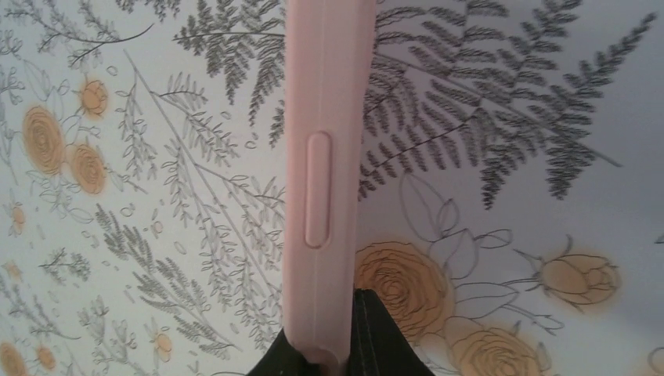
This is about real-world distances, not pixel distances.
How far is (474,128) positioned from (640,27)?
0.044 meters

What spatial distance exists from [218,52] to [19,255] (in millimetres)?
221

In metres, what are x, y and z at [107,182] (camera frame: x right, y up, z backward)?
(-0.120, 0.004, -0.178)

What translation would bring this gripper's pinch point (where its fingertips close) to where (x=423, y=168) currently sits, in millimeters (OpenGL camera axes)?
(28, 42, -16)

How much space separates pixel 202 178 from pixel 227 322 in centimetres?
7.0

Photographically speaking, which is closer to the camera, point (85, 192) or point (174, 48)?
point (174, 48)

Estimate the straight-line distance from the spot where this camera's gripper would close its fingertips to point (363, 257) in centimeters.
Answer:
3.3

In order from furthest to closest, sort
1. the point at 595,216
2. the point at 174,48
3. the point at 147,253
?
1. the point at 147,253
2. the point at 174,48
3. the point at 595,216

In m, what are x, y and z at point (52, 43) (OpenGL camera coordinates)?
(-0.147, 0.077, -0.174)

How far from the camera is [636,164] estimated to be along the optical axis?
0.291 feet

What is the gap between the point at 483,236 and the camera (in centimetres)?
10.7

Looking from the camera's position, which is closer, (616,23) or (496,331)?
(616,23)

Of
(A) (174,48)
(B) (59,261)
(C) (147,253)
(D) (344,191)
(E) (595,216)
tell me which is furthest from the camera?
(B) (59,261)

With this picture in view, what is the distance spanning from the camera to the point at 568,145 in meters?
0.094

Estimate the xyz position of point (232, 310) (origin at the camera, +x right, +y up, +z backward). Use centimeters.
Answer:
(-4.8, -5.6, -15.8)

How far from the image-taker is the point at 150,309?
18.3cm

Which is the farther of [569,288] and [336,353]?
[569,288]

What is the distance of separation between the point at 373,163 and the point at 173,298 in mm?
130

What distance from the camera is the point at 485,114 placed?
101mm

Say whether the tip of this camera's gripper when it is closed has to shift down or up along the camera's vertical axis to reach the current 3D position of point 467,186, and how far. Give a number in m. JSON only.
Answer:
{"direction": "up", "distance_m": 0.036}

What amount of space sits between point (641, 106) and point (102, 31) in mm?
209

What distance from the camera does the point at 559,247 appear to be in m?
0.100

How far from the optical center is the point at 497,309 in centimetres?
11.0

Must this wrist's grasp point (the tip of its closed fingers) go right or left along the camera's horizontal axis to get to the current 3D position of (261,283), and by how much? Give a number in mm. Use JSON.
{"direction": "left", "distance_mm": 33}

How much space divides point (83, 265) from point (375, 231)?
0.187 metres

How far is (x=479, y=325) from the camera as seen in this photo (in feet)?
0.372

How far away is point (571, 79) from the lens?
9.1 cm
